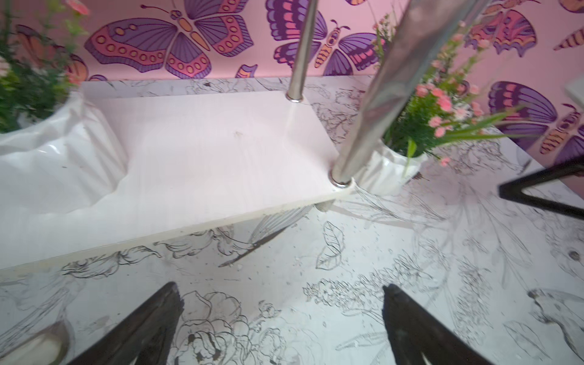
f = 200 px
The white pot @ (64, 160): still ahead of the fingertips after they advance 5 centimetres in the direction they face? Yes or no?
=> yes
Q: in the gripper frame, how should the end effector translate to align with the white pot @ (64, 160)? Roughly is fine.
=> left 16 centimetres, up 3 centimetres
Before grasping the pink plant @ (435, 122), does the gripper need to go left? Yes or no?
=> no
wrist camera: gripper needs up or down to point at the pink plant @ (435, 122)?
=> up
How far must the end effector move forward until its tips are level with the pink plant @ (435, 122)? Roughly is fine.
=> 15 centimetres
